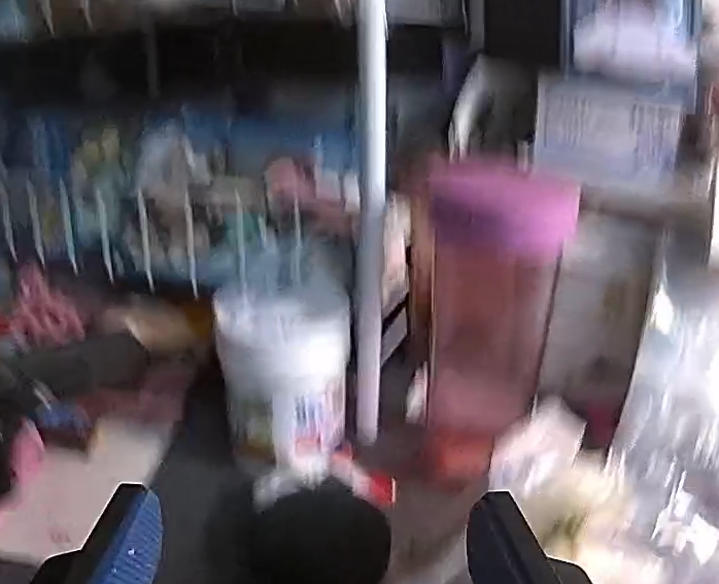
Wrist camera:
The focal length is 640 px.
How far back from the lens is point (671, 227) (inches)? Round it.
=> 14
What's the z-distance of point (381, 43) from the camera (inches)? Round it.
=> 11
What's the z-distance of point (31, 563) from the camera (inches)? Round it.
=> 11
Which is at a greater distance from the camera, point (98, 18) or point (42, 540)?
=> point (98, 18)
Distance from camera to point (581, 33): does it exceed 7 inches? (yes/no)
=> Yes
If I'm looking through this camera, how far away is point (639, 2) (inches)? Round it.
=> 13
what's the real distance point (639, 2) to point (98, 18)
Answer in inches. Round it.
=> 13
